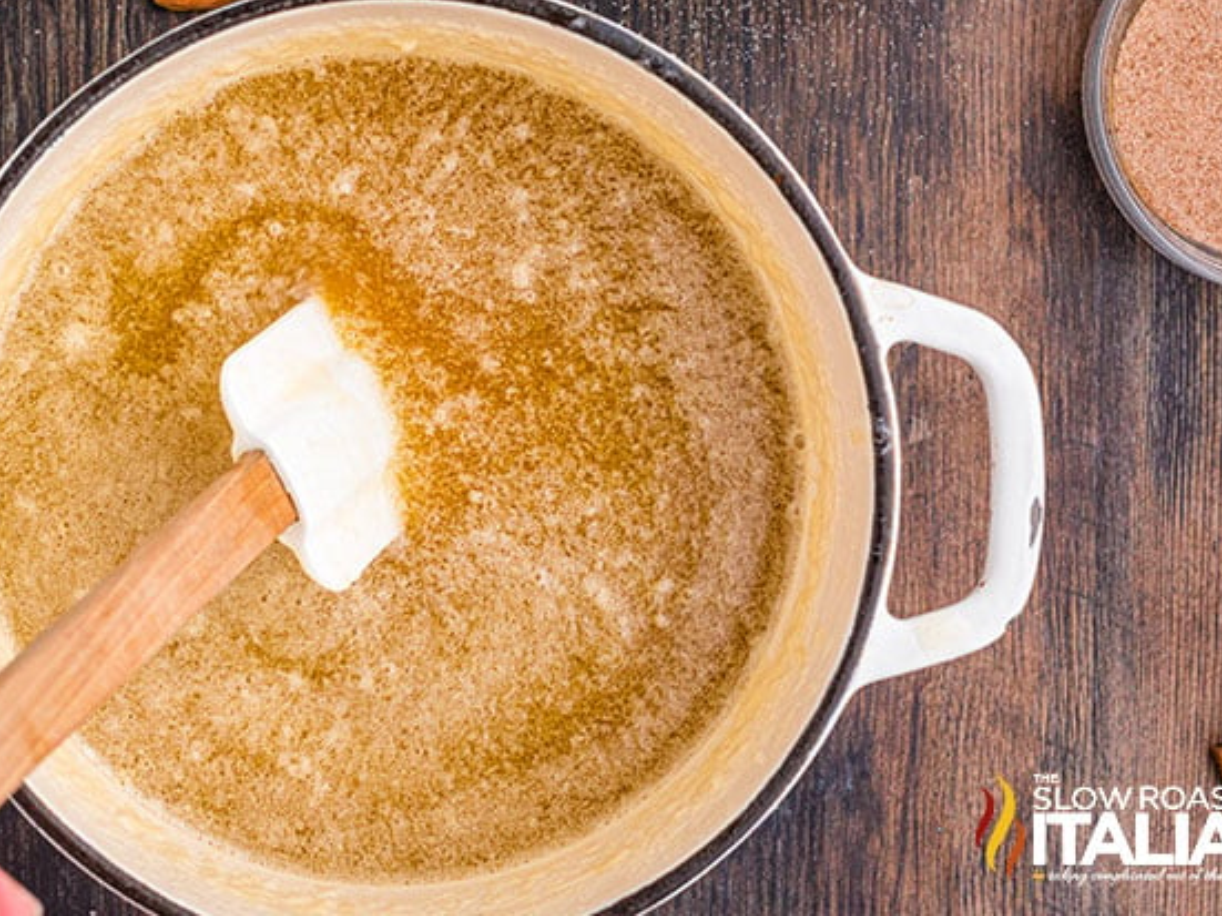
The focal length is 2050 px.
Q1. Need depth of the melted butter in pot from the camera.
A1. ~44.4 cm

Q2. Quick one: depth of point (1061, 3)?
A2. ~44.8 cm

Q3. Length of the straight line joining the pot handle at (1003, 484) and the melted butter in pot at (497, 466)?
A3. ~10.5 cm

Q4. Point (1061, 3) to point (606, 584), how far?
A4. ~16.2 cm

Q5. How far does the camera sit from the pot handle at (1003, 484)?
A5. ~41.2 cm

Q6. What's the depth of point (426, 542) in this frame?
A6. ~44.7 cm

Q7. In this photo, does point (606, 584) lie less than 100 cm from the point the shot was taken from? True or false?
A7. True

